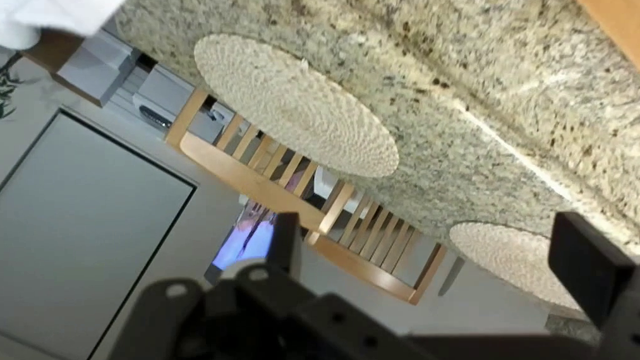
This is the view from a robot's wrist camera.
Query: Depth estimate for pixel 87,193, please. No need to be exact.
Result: Pixel 87,193 sits about 3.7 m away.
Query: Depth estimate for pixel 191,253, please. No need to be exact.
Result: Pixel 191,253 sits about 3.8 m away.
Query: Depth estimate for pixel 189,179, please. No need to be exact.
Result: Pixel 189,179 sits about 4.0 m away.
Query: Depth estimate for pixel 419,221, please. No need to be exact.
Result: Pixel 419,221 sits about 1.0 m away.
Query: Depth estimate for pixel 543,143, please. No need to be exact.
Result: Pixel 543,143 sits about 0.6 m away.
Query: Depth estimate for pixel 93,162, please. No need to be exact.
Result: Pixel 93,162 sits about 3.8 m away.
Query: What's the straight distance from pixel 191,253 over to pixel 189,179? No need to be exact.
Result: Estimated: 0.6 m.
